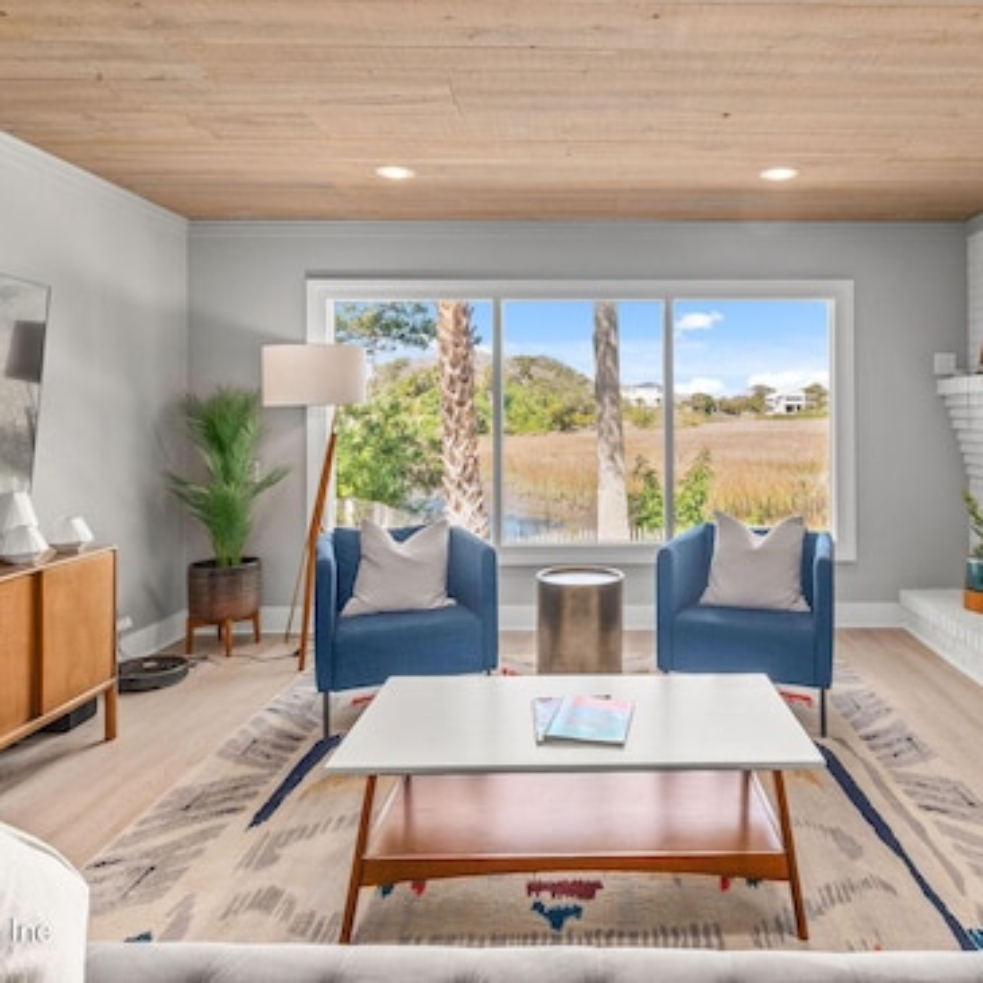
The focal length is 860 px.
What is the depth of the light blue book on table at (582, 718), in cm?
240.6
